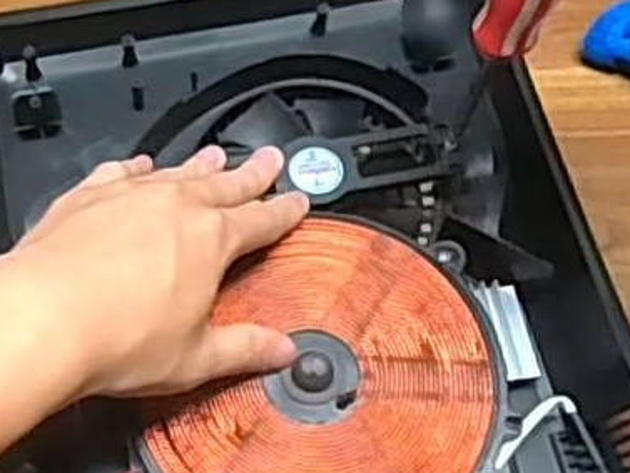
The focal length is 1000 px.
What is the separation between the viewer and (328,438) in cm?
42.1

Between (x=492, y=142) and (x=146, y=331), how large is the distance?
0.24 m

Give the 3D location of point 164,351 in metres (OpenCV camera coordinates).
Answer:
(-0.054, 0.042, 0.356)

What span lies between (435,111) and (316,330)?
5.68 inches

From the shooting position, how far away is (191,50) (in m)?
0.52

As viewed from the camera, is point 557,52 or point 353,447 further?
point 557,52

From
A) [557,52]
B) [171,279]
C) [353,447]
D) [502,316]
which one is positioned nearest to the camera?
[171,279]

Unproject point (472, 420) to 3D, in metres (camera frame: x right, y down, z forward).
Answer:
(0.064, 0.077, 0.428)

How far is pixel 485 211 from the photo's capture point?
0.51m

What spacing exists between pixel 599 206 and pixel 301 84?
0.16 metres

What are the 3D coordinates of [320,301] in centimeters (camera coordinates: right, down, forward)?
(0.2, 2.9, 44.6)

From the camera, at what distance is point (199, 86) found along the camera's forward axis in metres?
0.51

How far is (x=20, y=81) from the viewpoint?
508 mm

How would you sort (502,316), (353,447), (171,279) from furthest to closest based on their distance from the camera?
(502,316) → (353,447) → (171,279)

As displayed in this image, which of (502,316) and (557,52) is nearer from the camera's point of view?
(502,316)

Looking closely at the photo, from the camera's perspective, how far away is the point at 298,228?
0.47 meters

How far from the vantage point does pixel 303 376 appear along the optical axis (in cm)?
42.4

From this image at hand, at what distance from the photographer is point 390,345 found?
44.0cm

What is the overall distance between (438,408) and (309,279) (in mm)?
78

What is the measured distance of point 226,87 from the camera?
0.51m

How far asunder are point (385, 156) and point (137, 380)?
0.21 metres

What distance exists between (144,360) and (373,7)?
0.940 feet
